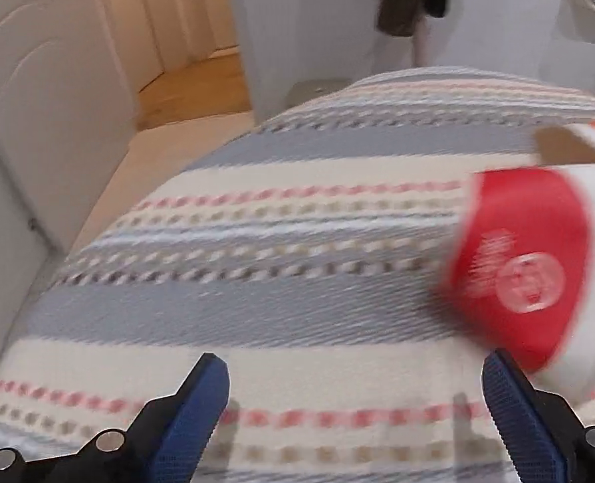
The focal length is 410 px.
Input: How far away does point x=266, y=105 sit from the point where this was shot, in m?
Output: 1.82 metres
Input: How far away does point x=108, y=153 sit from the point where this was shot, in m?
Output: 1.97 metres
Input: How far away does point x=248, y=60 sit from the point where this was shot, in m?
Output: 1.67 metres
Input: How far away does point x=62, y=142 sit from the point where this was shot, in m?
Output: 1.58 metres
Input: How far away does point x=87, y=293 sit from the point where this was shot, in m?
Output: 0.21 metres
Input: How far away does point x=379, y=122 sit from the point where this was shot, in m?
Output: 0.28 metres
